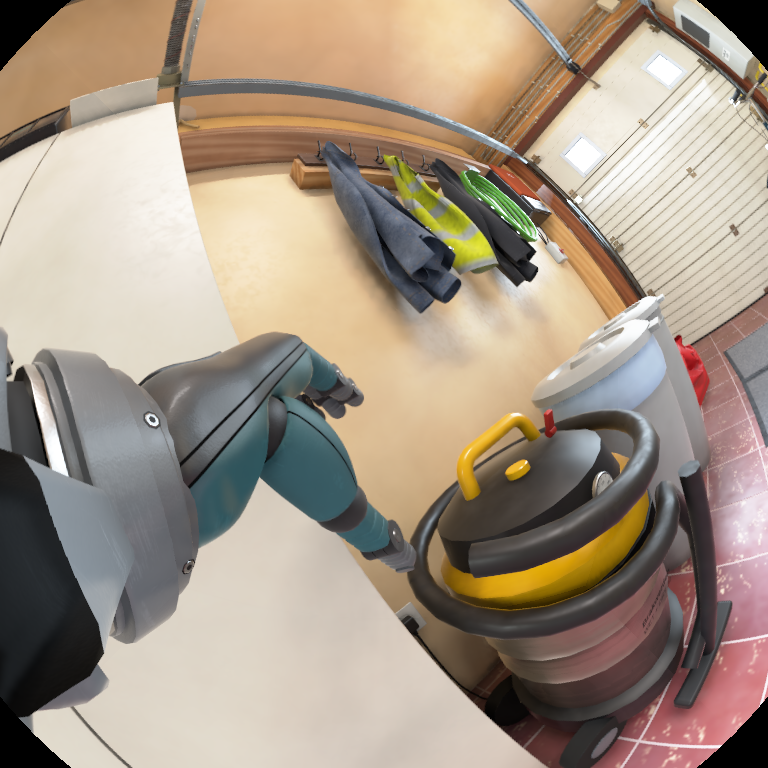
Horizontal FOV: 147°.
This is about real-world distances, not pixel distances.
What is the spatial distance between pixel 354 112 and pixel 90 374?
239.6 centimetres

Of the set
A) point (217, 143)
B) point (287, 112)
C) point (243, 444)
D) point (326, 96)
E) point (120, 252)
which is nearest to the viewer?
point (243, 444)

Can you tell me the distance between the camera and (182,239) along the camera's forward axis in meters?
0.28

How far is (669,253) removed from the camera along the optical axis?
1.38 m

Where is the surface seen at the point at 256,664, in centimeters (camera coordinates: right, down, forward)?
(-10.4, 23.0, 15.1)

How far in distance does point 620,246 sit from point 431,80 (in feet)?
6.43

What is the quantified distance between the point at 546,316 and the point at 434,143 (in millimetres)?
1885

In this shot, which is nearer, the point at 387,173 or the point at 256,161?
the point at 256,161

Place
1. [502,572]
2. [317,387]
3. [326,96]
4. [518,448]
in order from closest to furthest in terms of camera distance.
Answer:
[317,387], [502,572], [518,448], [326,96]

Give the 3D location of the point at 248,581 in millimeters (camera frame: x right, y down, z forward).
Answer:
(-108, 157, 185)

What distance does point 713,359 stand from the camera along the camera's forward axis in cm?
104.5

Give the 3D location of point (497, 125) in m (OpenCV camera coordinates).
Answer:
(1.108, -2.523, 1.989)

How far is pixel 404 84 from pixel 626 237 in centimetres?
206.1

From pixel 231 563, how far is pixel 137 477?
21.6cm

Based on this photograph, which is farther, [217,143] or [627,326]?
[217,143]

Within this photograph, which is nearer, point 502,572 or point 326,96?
point 502,572

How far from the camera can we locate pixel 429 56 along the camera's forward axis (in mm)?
1155

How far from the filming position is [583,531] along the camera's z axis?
0.19 meters

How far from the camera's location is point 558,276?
1731 millimetres

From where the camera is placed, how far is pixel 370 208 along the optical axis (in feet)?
2.68

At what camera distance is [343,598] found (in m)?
0.21

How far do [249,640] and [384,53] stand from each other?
2496 millimetres

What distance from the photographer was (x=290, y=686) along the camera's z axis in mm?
150
